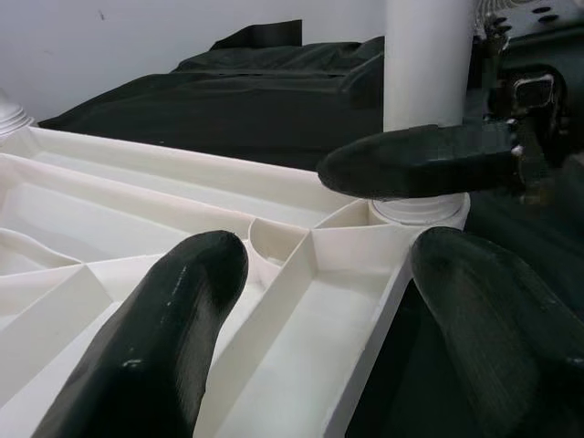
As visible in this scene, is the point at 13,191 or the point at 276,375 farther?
the point at 13,191

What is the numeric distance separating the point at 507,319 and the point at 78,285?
8.36 inches

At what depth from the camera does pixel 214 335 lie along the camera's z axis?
0.084 meters

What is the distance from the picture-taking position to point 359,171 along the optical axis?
0.512ft

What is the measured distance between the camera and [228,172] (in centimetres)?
29.1

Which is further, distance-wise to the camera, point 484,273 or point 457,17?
point 457,17

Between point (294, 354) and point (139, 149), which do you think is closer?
point (294, 354)

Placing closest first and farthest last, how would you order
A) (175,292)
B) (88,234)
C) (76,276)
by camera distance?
(175,292) → (76,276) → (88,234)

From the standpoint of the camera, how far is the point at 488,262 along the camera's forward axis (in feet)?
0.238

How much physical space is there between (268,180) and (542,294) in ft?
0.724

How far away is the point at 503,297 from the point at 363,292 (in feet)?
0.424

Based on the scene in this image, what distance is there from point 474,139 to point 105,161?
0.348m

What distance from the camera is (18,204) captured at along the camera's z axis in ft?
1.149

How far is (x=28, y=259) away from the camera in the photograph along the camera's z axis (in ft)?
0.892

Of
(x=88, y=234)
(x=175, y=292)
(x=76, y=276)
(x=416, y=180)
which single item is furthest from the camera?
(x=88, y=234)

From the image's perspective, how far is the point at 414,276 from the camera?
0.340 feet

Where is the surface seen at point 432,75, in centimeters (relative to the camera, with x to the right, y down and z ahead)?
(5.9, -6.2, 16.0)

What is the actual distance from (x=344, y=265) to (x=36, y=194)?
322mm

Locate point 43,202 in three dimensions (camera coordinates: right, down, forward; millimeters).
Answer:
(-236, -15, 345)

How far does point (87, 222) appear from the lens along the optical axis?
0.300 m

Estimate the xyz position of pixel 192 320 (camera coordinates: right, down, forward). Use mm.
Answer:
(-18, 18, 65)

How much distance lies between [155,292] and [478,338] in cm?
6.1

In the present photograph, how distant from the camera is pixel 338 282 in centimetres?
20.1
